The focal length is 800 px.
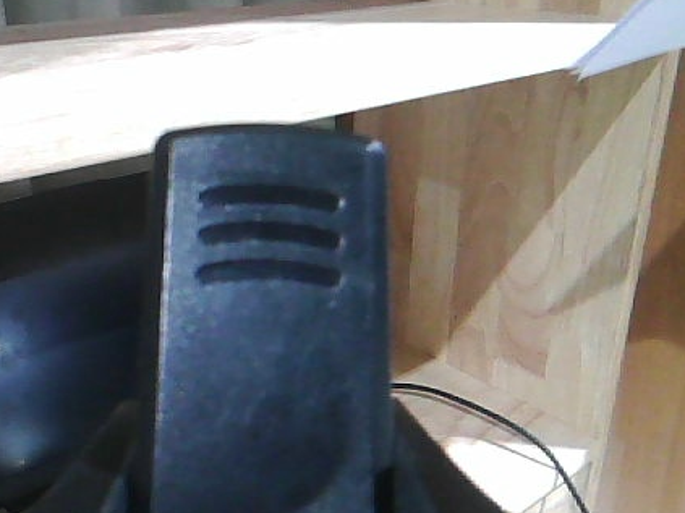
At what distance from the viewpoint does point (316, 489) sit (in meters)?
0.096

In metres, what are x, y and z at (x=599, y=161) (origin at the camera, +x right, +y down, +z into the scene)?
(0.191, -0.072, 0.622)

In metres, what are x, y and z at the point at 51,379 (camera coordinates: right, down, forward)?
(-0.214, 0.091, 0.570)

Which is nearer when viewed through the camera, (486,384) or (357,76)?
(357,76)

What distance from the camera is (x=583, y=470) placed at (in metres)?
0.681

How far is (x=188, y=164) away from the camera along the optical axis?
0.327 feet

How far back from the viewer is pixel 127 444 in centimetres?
10.1

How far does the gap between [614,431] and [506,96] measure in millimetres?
348

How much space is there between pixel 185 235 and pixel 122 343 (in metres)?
0.538

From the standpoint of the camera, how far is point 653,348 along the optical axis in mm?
777

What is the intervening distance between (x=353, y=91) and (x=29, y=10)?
1.251 feet

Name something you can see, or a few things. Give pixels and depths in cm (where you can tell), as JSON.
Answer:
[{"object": "open laptop", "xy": [5, 356], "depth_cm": 54.7}, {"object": "thin black cable", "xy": [549, 462]}, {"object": "shelf board", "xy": [167, 86], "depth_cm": 33.4}, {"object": "stapler", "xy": [264, 371], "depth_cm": 9.8}]

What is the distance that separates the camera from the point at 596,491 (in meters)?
0.726

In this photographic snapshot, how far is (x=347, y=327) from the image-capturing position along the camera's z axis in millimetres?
100

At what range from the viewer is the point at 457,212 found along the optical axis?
2.428ft

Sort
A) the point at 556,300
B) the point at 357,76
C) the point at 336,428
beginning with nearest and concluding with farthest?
1. the point at 336,428
2. the point at 357,76
3. the point at 556,300

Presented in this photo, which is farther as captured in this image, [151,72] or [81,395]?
[81,395]

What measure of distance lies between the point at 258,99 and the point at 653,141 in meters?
0.369
